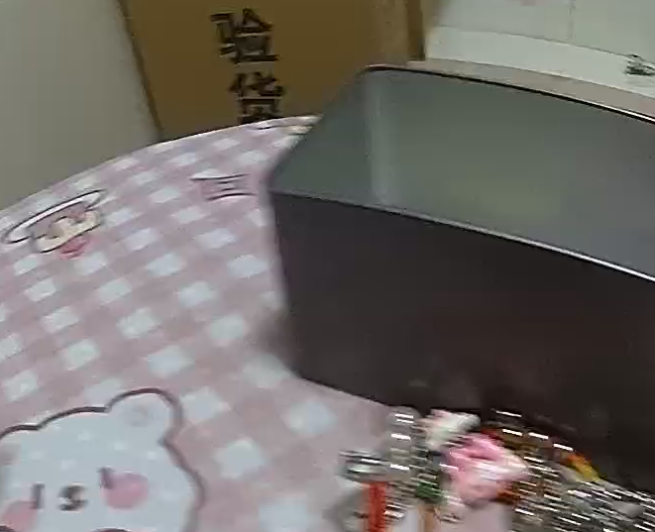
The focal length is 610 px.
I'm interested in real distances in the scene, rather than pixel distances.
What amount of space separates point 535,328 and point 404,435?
0.053 m

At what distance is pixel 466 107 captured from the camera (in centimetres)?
18.9

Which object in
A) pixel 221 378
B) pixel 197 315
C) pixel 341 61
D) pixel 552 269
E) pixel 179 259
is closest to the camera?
pixel 552 269

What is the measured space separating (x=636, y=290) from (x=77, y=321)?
0.188m

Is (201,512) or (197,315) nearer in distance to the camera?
(201,512)

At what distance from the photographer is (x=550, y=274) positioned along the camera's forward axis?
13.2 centimetres

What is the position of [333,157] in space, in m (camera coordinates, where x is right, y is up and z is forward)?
(0.003, 0.029, 0.164)

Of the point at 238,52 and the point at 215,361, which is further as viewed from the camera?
the point at 238,52

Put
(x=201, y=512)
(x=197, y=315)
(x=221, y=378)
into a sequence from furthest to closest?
(x=197, y=315)
(x=221, y=378)
(x=201, y=512)

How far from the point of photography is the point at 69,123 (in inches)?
36.97

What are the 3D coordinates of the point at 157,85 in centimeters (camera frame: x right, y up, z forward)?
(-29.8, 35.2, 110.5)

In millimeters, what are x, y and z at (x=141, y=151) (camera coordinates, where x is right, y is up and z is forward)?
(-98, 66, 324)

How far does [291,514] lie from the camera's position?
0.152 metres

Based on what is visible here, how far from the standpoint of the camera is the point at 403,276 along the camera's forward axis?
0.494ft

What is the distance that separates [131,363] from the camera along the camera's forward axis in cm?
19.8

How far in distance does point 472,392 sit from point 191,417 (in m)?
0.084

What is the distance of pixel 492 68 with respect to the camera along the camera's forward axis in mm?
1323

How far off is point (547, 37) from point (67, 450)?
5.403ft

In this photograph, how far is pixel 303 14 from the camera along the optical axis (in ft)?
3.141

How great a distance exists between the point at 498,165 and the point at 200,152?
0.195 meters

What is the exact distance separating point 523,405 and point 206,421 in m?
0.093

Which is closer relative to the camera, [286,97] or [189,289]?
[189,289]

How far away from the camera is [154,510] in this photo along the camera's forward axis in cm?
15.3
